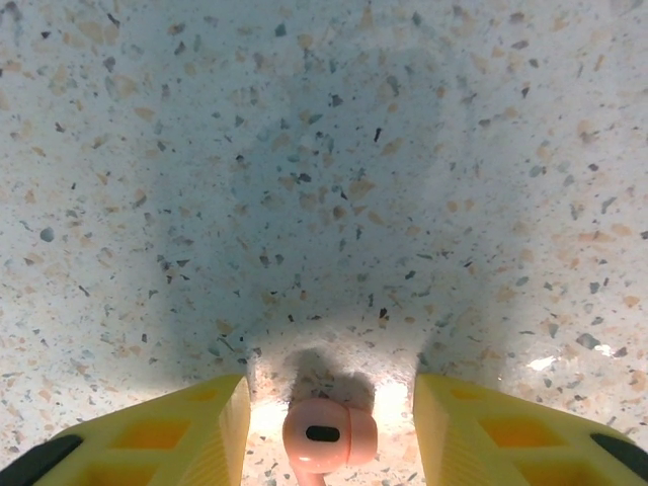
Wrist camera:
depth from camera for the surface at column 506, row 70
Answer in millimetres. 71mm
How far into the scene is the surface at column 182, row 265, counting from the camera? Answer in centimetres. 8.8cm
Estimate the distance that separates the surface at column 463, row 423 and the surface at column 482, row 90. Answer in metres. 0.059m
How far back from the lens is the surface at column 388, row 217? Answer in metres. 0.081m
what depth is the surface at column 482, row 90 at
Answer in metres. 0.072m
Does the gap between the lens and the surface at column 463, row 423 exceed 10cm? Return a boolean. false
